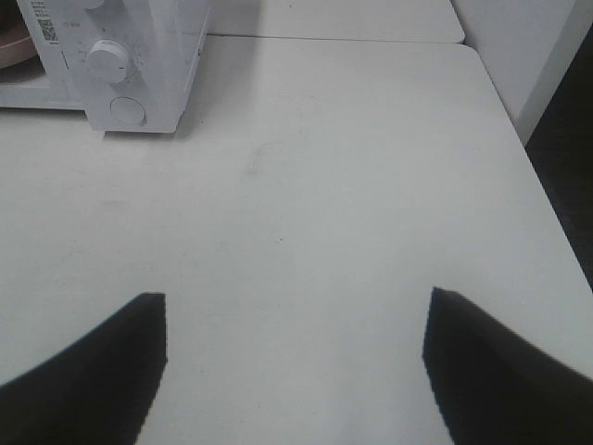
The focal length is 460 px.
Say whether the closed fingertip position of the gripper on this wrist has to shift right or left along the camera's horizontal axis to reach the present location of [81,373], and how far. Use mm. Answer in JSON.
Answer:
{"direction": "left", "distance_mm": 36}

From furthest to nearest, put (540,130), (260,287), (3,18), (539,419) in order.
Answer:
(540,130) > (3,18) > (260,287) > (539,419)

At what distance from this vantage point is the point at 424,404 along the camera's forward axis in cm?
35.1

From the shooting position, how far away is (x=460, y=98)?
24.40 inches

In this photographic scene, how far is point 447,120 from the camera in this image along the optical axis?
58.6 centimetres

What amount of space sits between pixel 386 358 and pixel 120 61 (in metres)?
0.356

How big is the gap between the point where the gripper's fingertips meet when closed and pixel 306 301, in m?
0.289

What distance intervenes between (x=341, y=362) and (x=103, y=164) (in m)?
0.331

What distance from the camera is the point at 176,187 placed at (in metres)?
0.490

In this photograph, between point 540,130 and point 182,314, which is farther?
point 540,130

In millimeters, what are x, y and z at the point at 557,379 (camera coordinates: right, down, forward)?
(43, 29, 77)

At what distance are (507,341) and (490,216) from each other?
0.422 meters

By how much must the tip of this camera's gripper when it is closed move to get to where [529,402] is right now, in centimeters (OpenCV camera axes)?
(3.7, 0.0, -4.6)

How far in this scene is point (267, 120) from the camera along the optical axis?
1.872 feet

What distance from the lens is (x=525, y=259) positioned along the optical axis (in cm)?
44.6

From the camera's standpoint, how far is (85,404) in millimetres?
76

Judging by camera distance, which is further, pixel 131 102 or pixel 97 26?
pixel 131 102

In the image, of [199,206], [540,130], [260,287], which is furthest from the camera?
[540,130]

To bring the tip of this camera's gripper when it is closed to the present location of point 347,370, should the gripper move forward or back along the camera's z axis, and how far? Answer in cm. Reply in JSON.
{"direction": "forward", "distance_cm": 24.5}

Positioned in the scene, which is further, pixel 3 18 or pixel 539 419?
pixel 3 18

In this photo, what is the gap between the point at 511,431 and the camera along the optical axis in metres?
0.080

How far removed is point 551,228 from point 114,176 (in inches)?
18.01

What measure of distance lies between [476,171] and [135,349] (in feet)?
1.618

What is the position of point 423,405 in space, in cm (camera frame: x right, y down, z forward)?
(9.5, 15.1, 35.0)

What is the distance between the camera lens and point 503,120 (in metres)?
0.591

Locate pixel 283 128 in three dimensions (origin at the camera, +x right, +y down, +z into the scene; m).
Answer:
(-0.017, -0.092, 0.562)

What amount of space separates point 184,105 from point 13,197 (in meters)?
0.206
